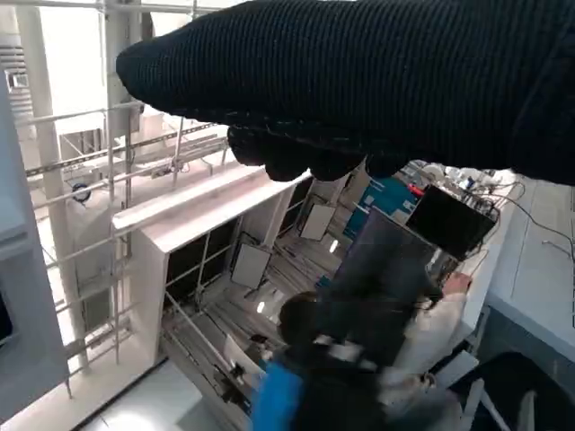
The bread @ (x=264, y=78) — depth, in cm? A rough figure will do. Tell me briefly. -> I don't see any bread in this image.
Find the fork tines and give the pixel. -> The camera can't see the fork tines from here.
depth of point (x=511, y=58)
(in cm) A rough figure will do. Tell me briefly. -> 5 cm, roughly.
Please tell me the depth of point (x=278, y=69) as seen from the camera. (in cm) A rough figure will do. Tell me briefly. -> It's roughly 6 cm from the lens.
